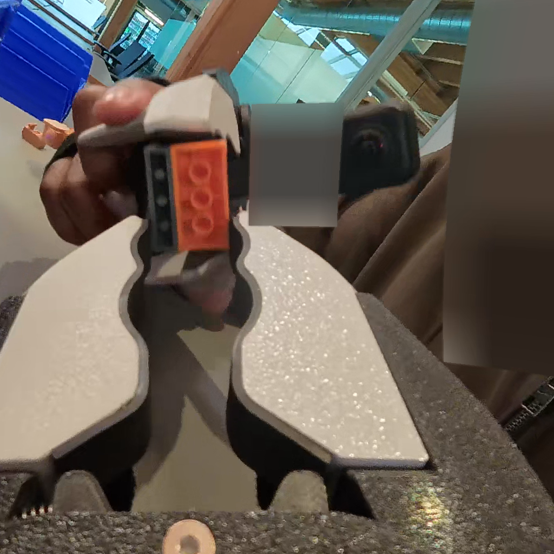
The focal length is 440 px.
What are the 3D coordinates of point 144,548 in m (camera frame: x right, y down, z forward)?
(-0.015, 0.031, 0.050)

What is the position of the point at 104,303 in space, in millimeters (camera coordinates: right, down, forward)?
(-37, 6, 87)

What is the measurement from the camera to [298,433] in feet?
0.229

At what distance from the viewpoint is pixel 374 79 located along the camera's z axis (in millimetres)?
3119

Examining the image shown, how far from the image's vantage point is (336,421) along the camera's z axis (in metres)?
0.073

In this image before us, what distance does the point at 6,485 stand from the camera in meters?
0.055

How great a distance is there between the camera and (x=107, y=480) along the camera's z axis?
7.1 centimetres

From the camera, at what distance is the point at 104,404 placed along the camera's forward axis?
0.068 meters

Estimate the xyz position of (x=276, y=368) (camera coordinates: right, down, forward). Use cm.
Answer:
(-0.1, 1.6, 8.0)

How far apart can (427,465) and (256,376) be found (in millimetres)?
28

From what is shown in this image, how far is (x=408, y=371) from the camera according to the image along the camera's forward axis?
8.3cm

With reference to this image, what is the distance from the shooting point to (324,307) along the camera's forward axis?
0.095m

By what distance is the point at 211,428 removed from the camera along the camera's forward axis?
26.8 centimetres
